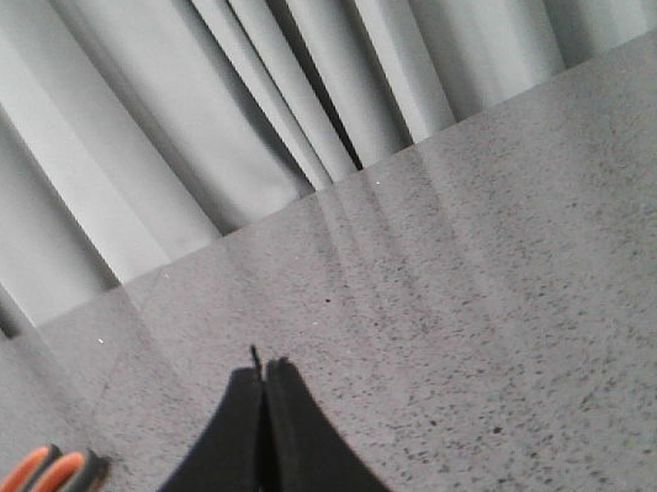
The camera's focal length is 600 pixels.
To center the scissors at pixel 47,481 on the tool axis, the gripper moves 12 cm left and 18 cm down.
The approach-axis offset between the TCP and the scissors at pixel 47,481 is 18 cm.
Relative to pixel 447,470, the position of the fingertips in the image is higher.
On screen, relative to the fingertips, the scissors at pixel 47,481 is lower.
